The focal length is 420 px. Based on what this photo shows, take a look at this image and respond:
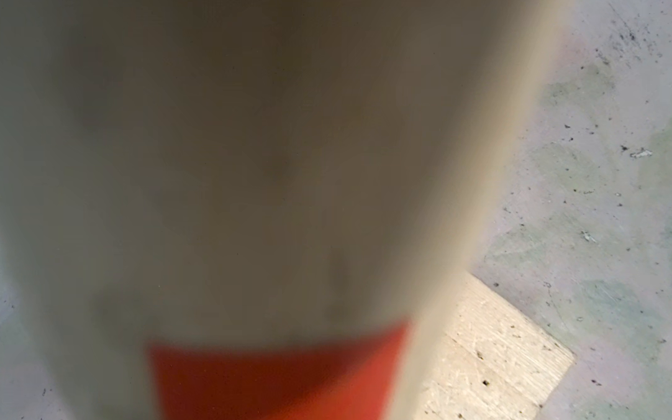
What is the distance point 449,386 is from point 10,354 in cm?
27.5

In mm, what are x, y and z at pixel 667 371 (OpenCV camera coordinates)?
(181, 86, 277)

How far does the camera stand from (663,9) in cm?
32.4

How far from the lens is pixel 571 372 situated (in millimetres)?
272

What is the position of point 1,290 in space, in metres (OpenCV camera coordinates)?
(-0.232, 0.052, 0.248)

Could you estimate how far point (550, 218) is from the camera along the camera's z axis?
0.290 meters

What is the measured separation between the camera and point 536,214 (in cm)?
28.9

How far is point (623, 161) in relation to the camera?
0.301 metres

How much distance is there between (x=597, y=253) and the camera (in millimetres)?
288

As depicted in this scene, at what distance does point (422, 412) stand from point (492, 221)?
12.1 centimetres

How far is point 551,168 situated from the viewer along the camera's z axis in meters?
0.297

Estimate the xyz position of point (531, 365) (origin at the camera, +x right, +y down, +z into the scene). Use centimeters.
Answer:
(9.3, 7.3, 23.1)

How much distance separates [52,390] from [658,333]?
0.370 metres

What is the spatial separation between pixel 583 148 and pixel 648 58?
0.232ft

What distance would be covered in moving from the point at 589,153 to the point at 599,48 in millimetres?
67

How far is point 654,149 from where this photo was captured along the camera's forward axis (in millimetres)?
304

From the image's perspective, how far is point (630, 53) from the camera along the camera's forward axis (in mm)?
316
